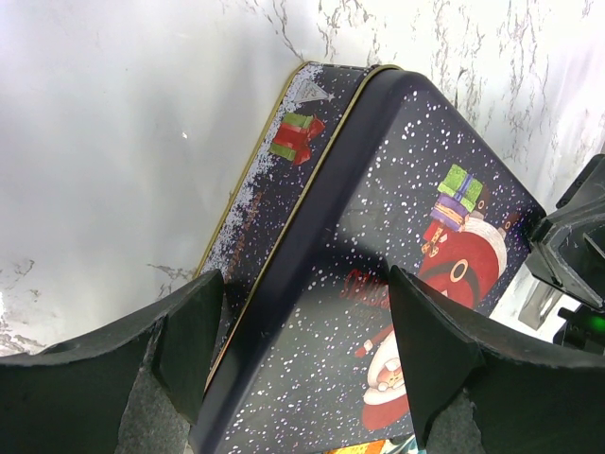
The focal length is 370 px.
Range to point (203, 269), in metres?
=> 0.170 metres
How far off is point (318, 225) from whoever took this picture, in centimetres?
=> 12.4 centimetres
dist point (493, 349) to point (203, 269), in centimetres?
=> 13.2 centimetres
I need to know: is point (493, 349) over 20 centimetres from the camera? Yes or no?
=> No
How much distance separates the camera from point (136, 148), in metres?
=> 0.137 metres
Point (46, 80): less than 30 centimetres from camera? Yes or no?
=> Yes
